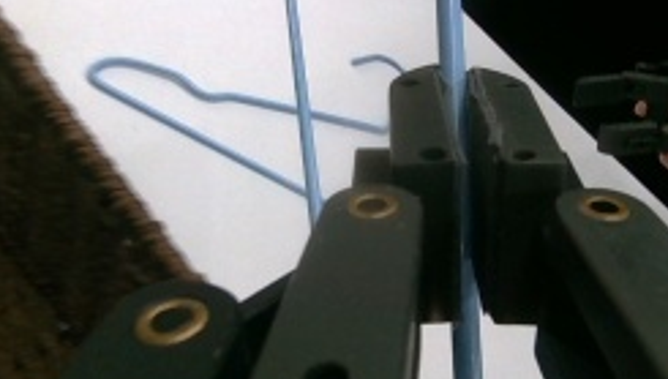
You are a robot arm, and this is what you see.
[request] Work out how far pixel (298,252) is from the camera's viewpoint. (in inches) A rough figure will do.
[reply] 15in
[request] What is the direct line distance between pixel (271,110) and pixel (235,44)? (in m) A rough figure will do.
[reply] 0.07m
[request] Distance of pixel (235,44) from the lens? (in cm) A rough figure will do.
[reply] 46cm
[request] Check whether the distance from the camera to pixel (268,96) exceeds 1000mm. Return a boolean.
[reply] false
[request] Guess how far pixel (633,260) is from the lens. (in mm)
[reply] 63mm
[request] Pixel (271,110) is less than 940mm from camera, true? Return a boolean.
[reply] true
